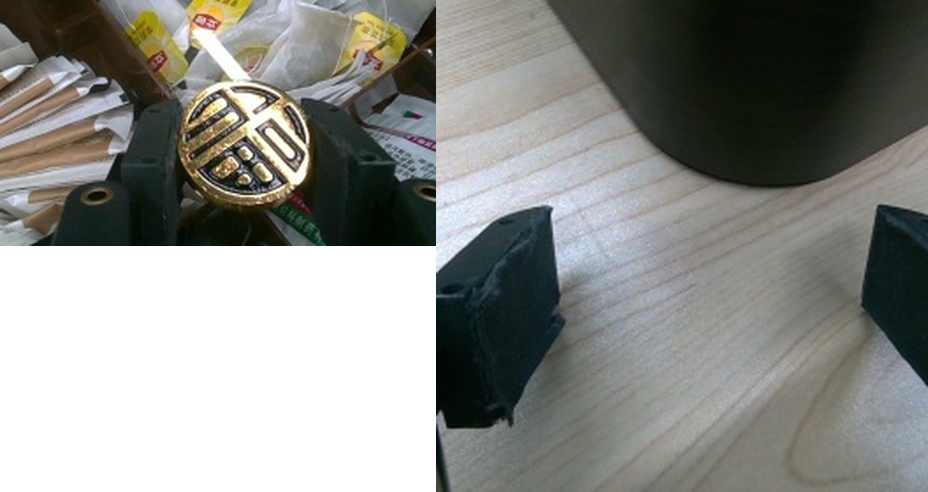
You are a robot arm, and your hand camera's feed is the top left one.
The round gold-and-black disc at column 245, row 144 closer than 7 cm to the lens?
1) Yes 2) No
2
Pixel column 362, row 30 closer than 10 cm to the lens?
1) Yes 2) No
2
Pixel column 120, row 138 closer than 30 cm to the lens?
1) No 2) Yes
2
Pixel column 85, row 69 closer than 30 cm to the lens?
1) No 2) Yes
2
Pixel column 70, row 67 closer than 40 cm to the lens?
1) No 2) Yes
2
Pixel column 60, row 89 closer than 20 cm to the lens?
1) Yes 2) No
1
